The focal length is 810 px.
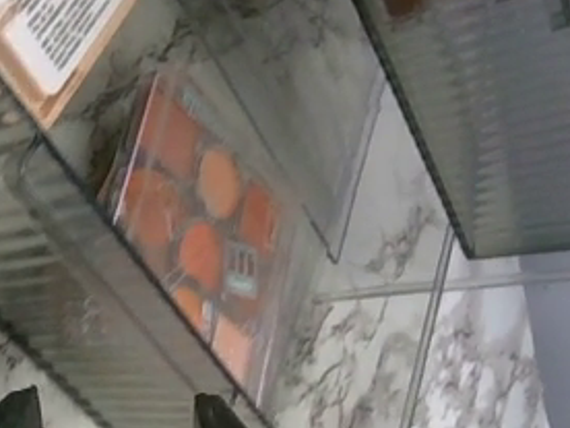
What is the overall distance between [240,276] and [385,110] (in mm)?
199

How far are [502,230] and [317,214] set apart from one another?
0.232 feet

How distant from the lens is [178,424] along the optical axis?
0.590 feet

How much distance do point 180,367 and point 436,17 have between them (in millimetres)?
126

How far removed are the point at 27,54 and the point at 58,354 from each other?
65mm

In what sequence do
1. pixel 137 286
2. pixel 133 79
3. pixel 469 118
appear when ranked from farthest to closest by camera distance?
1. pixel 469 118
2. pixel 133 79
3. pixel 137 286

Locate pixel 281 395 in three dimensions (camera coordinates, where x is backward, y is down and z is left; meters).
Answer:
(-0.279, 0.063, 0.001)

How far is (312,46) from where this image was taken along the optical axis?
1.117ft

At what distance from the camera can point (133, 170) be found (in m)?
0.187

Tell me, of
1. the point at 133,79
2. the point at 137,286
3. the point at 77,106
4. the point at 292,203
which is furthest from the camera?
the point at 292,203

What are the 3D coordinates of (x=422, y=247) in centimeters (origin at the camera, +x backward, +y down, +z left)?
(-42.6, 1.8, -6.8)

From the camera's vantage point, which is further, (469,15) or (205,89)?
(205,89)

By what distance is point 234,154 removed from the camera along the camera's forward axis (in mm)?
231

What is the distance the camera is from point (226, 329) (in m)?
0.214

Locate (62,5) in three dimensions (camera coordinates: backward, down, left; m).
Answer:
(-0.181, -0.046, 0.050)

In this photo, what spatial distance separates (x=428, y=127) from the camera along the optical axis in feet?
0.849

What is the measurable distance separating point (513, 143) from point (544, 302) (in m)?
0.400

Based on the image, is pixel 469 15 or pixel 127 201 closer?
pixel 127 201

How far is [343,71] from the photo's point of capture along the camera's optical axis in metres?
0.363

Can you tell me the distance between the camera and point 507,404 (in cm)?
52.9

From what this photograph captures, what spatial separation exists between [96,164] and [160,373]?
0.234 ft

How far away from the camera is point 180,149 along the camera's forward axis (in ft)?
0.673

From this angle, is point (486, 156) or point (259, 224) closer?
point (259, 224)
